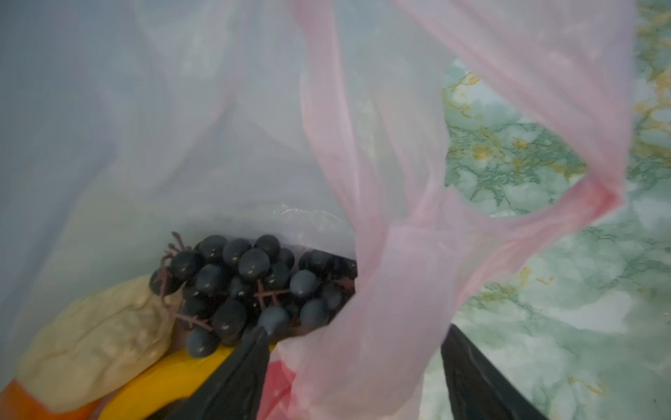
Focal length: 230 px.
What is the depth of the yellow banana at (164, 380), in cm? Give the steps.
Actual size ≈ 2.9 cm
Endpoints: (156, 364), (174, 400)
Apparent size = √((174 - 156)² + (400 - 364)²) = 40 px
Depth = focal length · actual size / apparent size = 230 · 2.9 / 40 = 16.7 cm
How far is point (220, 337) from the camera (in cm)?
14.6
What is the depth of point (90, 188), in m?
0.22
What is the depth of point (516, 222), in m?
0.20
